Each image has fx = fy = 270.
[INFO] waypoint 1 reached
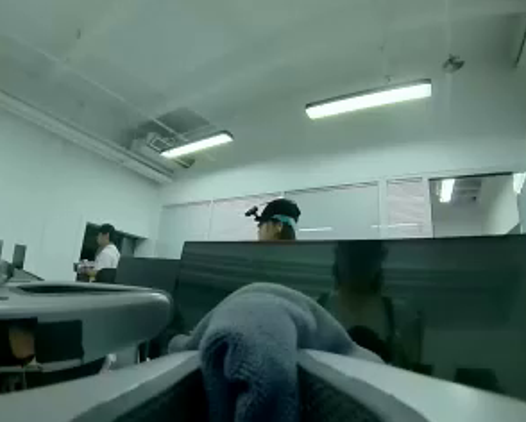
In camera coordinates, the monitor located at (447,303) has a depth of twenty-nine centimetres.
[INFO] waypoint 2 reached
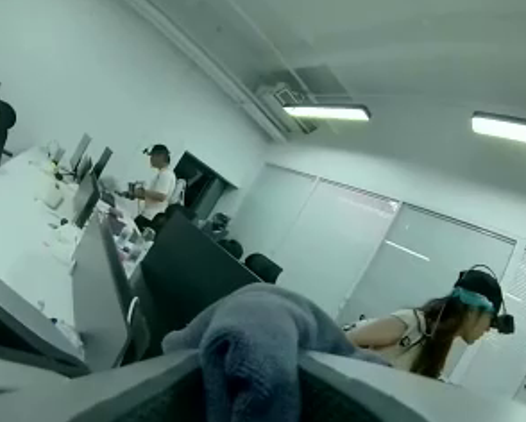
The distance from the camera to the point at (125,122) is three hundred twenty-three centimetres.
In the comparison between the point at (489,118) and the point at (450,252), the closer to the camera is the point at (489,118).
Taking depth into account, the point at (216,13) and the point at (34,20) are two hundred twenty-eight centimetres apart.
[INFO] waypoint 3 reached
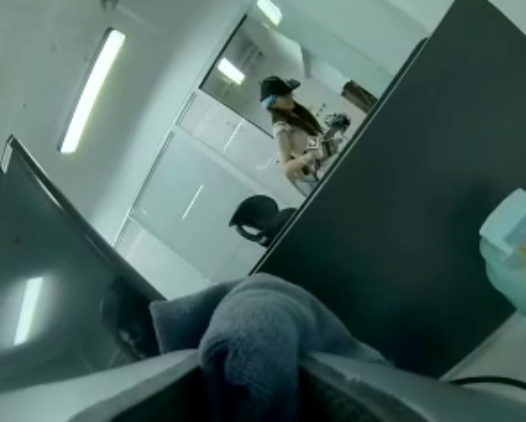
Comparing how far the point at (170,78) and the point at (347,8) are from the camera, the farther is the point at (170,78).
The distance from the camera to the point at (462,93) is eighteen centimetres.
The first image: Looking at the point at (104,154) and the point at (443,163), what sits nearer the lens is the point at (443,163).
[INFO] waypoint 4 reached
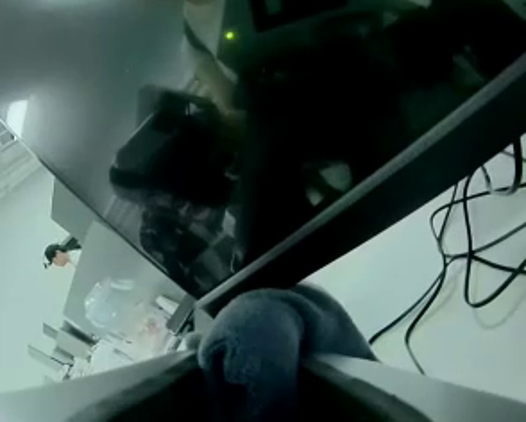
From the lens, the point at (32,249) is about two hundred eighty-five centimetres away.
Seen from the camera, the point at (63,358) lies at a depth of one hundred ninety-seven centimetres.
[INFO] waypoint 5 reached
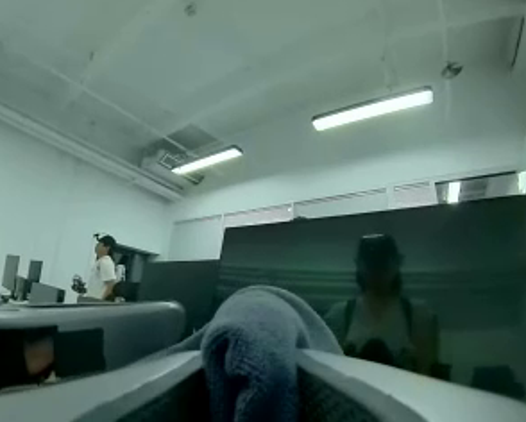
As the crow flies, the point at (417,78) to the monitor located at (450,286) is three hundred forty-five centimetres.
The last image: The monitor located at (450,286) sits thirty-four centimetres from the camera.
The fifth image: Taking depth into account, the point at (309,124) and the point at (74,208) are three hundred sixty centimetres apart.
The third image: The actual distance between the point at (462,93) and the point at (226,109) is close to two hundred fifty-nine centimetres.
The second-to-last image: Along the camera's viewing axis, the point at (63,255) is two hundred fifty-three centimetres out.
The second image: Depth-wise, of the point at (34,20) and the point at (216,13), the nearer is the point at (34,20).
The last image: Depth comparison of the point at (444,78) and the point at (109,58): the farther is the point at (109,58).
